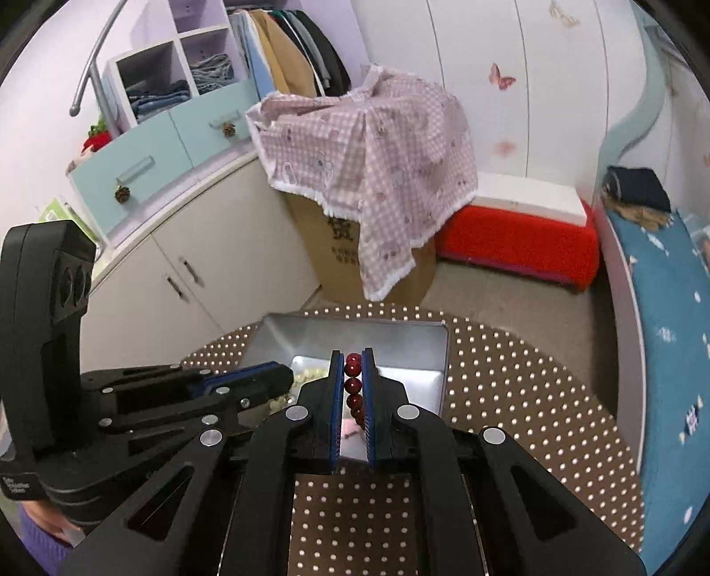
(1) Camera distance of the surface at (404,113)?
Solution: 67.6 centimeters.
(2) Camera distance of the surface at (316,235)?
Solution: 106.6 centimeters.
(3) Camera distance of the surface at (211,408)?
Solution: 9.7 centimeters.
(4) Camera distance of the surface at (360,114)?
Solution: 58.7 centimeters.
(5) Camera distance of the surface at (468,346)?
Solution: 22.6 centimeters.
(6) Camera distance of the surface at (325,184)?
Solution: 76.7 centimeters.
